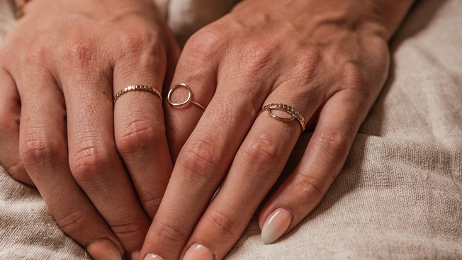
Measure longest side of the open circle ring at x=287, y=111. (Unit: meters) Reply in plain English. It's about 0.018 meters long.
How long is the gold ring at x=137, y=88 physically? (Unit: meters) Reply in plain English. It comes to about 0.018 meters.
